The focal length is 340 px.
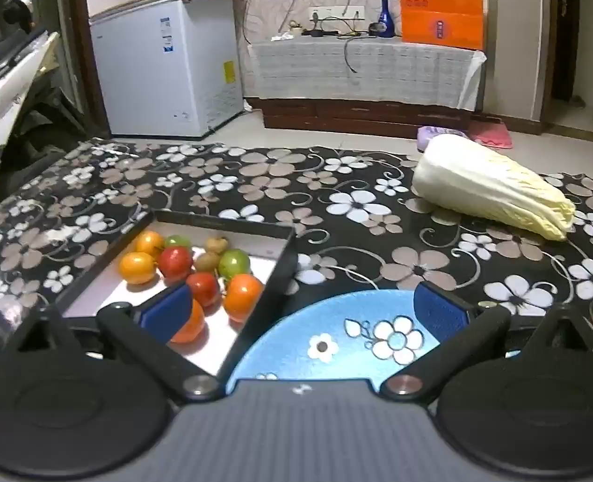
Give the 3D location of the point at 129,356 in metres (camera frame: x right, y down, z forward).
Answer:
(-0.037, 0.027, 0.069)

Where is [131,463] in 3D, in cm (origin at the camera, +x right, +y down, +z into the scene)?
(-2.4, 3.3, 3.9)

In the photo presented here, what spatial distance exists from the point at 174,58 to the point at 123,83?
0.48m

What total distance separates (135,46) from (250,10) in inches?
31.53

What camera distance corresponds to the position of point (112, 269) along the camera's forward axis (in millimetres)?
323

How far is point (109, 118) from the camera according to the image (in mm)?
2043

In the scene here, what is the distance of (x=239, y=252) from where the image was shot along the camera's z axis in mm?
321

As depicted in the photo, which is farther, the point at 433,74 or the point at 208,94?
the point at 208,94

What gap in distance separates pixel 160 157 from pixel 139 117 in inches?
65.56

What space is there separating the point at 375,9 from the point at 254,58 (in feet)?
2.57

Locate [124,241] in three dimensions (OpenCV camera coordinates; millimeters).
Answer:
(-182, 5, 336)

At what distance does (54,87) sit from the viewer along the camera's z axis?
1.05 meters

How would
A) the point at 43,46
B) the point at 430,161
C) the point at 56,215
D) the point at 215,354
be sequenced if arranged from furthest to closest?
1. the point at 43,46
2. the point at 56,215
3. the point at 430,161
4. the point at 215,354

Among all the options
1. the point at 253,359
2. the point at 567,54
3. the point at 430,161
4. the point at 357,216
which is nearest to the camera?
the point at 253,359

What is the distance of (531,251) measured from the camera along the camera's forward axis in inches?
12.59

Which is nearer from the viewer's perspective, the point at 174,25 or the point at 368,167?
the point at 368,167

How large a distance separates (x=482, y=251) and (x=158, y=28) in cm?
191.8

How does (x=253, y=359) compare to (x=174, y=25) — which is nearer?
(x=253, y=359)

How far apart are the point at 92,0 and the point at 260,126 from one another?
149.8 centimetres

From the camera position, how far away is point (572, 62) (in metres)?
2.09

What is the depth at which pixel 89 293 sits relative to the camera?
293mm

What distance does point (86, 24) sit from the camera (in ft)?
5.30

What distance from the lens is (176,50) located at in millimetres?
1587
